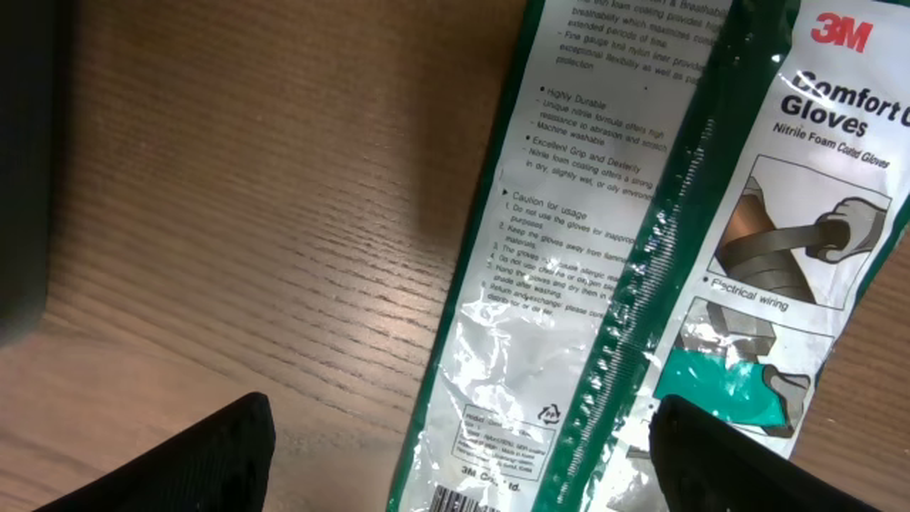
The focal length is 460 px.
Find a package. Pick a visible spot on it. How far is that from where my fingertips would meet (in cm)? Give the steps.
Where the fingertips would meet: pixel (454, 420), depth ≈ 9.5 cm
Package: pixel (690, 215), depth ≈ 14.3 cm
Ahead = object depth - fingertip depth = 14.3 - 9.5 = 4.8 cm
Right of the fingertips ≈ 7.3 cm
Down from the fingertips ≈ -4.7 cm
Straight-line distance = √(ahead² + right² + down²) = √(4.8² + 7.3² + (-4.7)²) = 9.9 cm
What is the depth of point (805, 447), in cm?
17.4
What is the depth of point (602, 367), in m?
0.159
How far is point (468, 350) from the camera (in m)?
0.164
